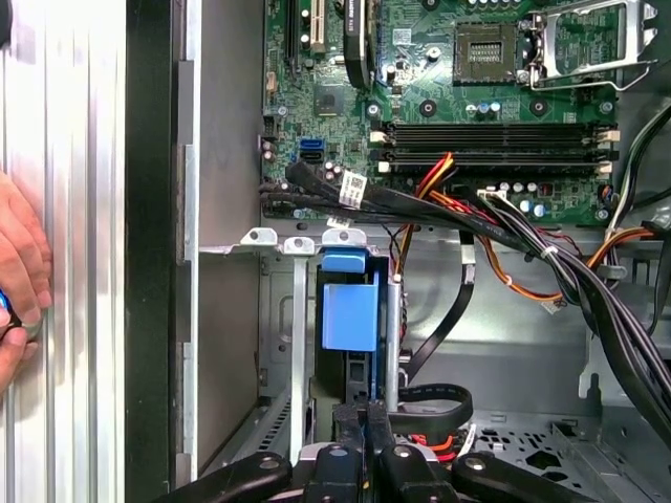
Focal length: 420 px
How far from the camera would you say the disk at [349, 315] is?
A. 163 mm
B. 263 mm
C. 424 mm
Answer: A
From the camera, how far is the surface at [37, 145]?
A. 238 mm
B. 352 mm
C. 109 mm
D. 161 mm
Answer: B
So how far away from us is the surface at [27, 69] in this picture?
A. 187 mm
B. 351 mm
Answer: B
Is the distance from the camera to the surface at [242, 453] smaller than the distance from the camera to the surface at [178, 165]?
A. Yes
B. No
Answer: B
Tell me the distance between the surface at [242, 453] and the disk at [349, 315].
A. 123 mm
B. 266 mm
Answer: A
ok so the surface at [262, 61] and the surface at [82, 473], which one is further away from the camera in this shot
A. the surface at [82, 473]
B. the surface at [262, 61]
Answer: A
